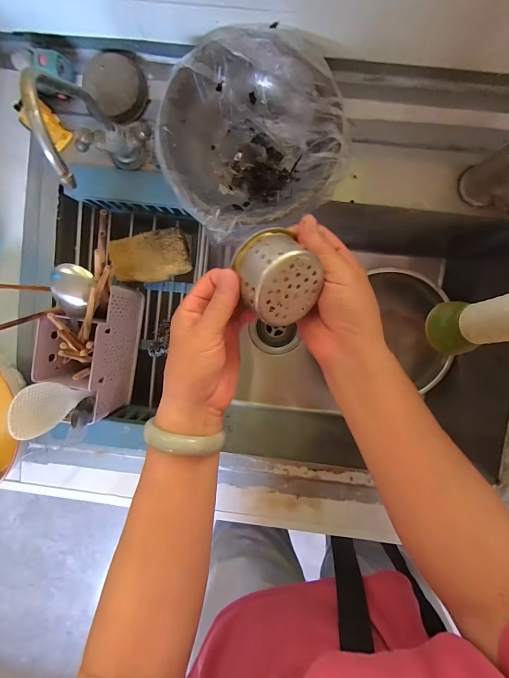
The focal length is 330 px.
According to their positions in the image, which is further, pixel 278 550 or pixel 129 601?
pixel 278 550

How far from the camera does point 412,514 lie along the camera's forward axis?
276 mm

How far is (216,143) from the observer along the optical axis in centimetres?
42.8

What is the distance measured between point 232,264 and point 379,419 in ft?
0.574

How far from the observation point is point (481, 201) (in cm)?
40.8

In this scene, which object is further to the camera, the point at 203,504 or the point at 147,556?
the point at 203,504

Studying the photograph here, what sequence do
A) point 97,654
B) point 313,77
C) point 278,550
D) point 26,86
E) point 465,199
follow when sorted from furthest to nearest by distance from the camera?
point 278,550 → point 465,199 → point 313,77 → point 97,654 → point 26,86

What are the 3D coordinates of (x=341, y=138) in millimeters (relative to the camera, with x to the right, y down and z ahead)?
(96, -221, 370)

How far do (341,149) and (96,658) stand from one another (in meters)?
0.517

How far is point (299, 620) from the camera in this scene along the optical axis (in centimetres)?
35.4

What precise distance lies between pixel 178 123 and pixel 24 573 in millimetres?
1556

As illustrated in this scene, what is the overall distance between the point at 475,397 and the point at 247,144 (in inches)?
18.89

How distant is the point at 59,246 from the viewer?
0.459 m

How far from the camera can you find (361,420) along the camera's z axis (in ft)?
0.936

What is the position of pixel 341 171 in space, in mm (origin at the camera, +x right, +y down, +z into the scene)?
(101, -194, 389)

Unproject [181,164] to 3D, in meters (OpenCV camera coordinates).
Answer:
(-0.086, -0.204, 0.391)

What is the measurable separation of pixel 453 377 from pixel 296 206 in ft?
1.256

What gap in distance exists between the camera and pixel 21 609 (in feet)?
3.978

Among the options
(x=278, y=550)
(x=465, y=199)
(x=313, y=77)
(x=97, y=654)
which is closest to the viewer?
(x=97, y=654)

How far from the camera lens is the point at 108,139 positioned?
1.290 ft

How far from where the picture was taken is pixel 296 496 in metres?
0.462

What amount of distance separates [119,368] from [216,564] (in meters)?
0.337

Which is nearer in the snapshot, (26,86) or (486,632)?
(26,86)
